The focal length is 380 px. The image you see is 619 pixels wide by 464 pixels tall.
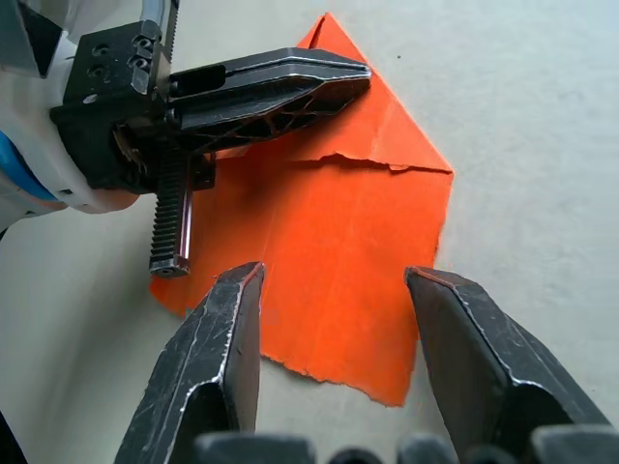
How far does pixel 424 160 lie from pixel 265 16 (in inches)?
5.64

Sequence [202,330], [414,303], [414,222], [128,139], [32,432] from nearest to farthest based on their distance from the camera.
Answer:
1. [202,330]
2. [414,303]
3. [414,222]
4. [128,139]
5. [32,432]

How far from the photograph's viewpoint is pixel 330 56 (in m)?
0.14

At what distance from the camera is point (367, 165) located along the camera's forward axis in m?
0.14

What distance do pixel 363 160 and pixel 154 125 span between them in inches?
2.99

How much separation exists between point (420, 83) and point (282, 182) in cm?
6.4

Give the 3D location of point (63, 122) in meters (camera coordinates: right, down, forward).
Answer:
(-0.084, -0.037, 0.128)

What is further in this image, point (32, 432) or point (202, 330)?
point (32, 432)

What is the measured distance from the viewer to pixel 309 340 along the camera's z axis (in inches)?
5.08

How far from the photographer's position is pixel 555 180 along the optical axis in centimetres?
10.1

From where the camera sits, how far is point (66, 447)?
0.21 m

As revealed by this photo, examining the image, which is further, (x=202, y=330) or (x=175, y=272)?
(x=175, y=272)

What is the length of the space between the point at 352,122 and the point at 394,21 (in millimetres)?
47

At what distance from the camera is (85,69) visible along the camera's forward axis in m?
0.13

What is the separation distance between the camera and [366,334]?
119 mm

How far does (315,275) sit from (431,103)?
2.84 inches

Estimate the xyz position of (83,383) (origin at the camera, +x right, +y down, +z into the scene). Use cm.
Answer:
(-12.9, 8.7, 21.3)

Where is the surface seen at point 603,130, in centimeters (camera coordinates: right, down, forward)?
(7.6, -2.6, 9.7)

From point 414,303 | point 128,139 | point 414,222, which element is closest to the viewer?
point 414,303

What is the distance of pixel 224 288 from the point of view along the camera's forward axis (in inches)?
3.04

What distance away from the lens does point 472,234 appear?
11.1 cm

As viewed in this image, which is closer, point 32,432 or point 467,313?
point 467,313

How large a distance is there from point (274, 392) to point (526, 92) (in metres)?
0.13
